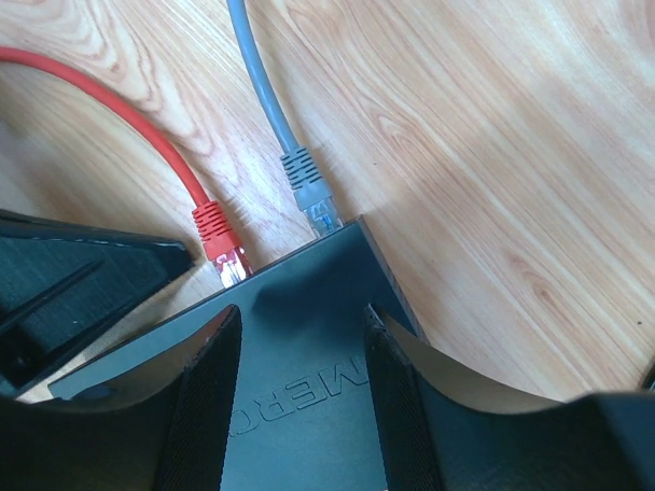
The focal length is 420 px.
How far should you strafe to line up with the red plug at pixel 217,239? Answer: left by 3.5 centimeters
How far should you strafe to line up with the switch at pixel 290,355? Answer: left by 0.5 centimeters
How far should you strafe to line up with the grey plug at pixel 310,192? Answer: right by 0.3 centimeters
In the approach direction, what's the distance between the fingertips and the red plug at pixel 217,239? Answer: approximately 3.5 centimeters
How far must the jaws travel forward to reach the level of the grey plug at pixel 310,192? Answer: approximately 3.7 centimeters
